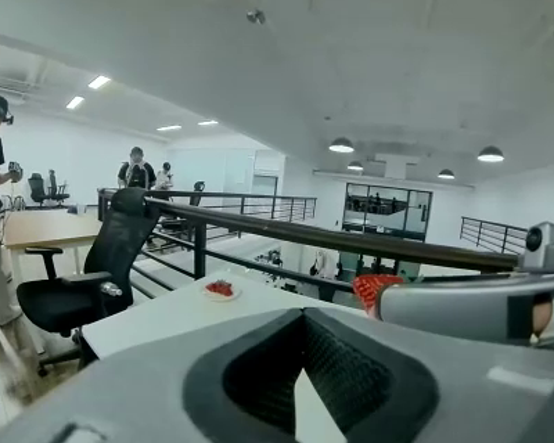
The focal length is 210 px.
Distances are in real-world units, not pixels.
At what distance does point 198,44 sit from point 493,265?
11.127 feet

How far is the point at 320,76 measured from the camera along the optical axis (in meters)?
3.315

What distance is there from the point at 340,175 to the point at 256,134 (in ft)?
13.843

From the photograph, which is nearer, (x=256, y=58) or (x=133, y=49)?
(x=133, y=49)

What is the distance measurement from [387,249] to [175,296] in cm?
78.4

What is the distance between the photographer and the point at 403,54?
7.582ft

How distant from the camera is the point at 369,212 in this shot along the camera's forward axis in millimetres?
7083

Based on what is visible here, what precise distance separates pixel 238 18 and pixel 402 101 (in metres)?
3.412

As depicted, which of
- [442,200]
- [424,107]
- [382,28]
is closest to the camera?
[382,28]

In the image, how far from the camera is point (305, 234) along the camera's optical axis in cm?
86.5

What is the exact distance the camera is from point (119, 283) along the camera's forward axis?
105.9cm

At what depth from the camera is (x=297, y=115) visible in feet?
14.981

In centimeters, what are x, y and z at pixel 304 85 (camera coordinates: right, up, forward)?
(48.9, 272.0, 365.9)

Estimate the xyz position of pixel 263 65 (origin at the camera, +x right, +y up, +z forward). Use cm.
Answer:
(-28.3, 266.0, 306.6)

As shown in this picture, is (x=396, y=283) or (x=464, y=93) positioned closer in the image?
(x=396, y=283)

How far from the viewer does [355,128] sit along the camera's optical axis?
4923mm

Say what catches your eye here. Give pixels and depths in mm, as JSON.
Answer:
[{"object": "plate", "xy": [218, 292], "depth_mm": 740}]

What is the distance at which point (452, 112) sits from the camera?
320.5 centimetres
